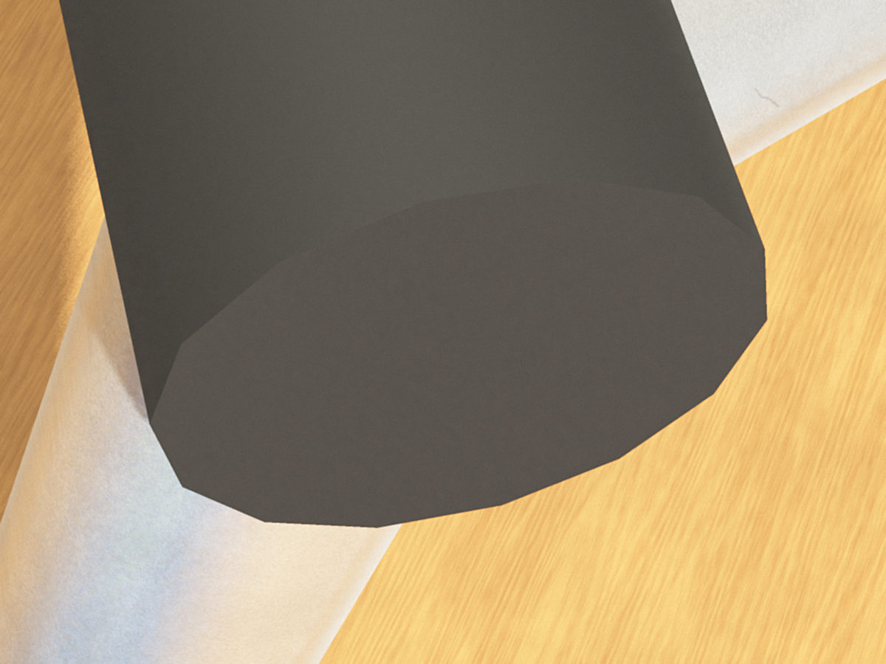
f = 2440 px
closer one (pixel 135,525, pixel 427,614): Pixel 135,525
lens-to-pixel 632,656 distance: 89.0 centimeters
pixel 302,319 distance from lens: 30.6 centimeters
pixel 131,527 range from camera: 39.5 centimeters
camera-to-pixel 58,319 distance: 94.3 centimeters
depth to pixel 535,497: 92.1 centimeters
